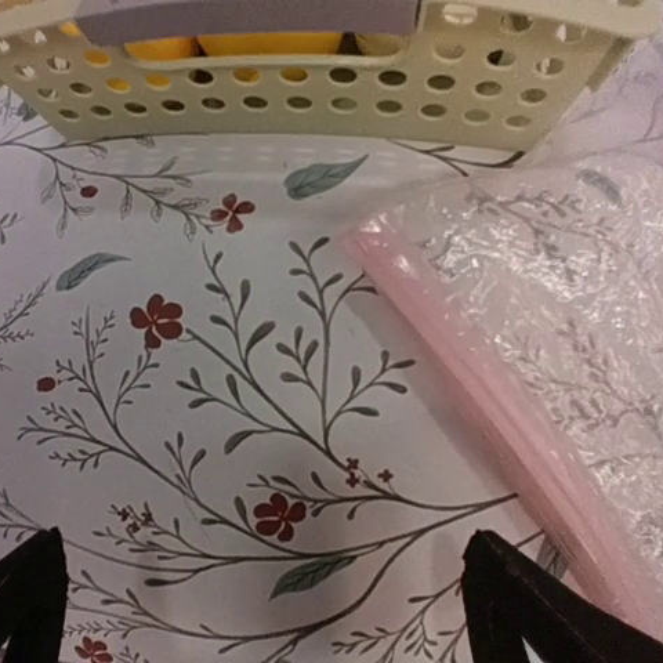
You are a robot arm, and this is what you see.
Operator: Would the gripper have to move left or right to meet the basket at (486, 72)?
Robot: right
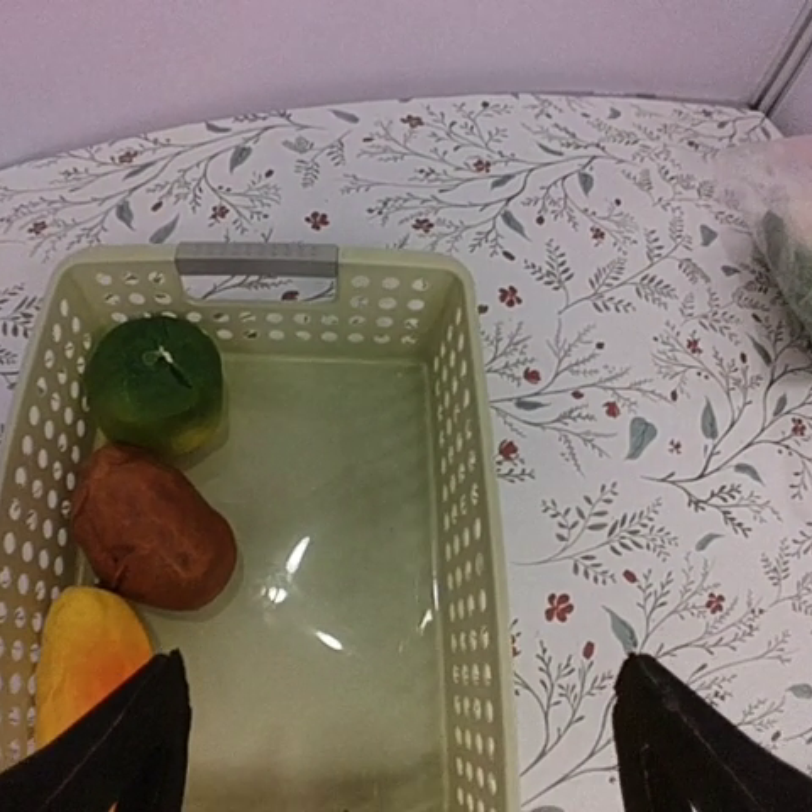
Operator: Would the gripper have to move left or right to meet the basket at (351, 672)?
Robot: left
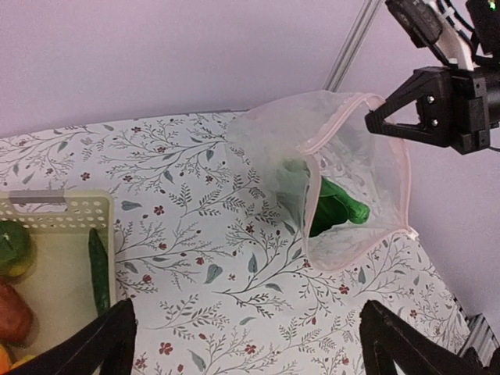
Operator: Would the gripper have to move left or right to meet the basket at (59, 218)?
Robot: left
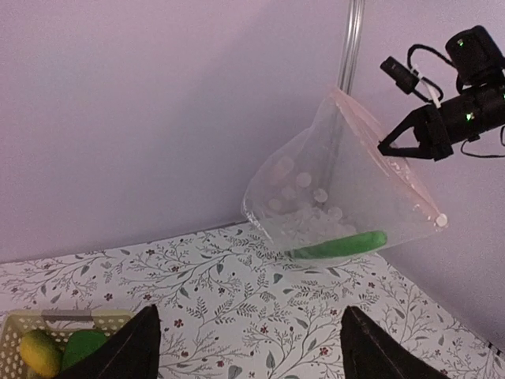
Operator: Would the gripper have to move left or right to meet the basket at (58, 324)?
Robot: left
